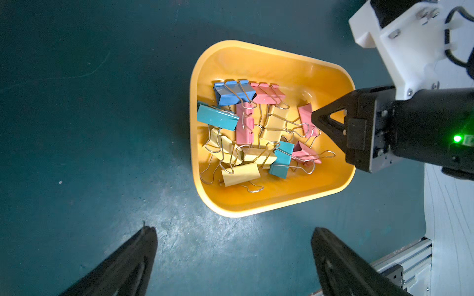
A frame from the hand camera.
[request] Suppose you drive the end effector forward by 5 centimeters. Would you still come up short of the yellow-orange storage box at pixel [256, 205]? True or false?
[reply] true
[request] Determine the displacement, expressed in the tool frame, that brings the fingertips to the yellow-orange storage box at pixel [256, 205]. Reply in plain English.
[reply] The fingertips will meet the yellow-orange storage box at pixel [256, 205] after a gripper-frame move of 2.3 centimeters to the right, 4.4 centimeters down and 6.5 centimeters forward.
